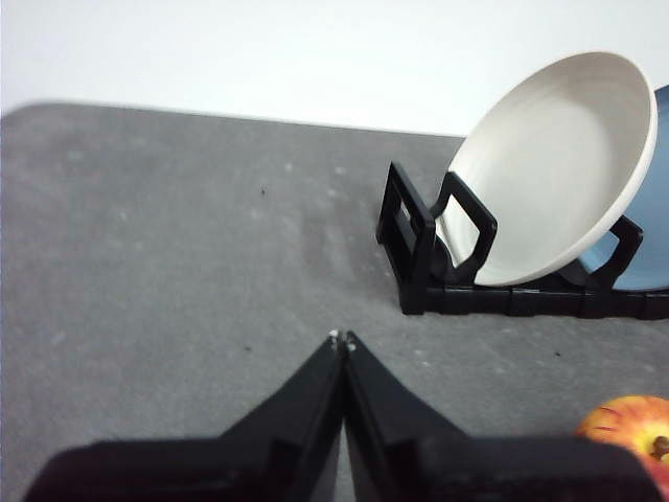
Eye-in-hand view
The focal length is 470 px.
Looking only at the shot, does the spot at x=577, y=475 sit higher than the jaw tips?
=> no
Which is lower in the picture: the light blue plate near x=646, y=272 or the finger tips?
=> the finger tips
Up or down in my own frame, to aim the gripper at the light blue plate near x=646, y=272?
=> down
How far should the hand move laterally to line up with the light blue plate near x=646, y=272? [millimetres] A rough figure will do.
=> 240 to the right
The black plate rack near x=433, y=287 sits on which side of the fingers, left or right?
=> right
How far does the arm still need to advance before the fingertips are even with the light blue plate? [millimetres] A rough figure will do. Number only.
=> 233
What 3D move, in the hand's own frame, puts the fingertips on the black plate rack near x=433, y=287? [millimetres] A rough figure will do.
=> 69 to the right, 79 down, 213 forward
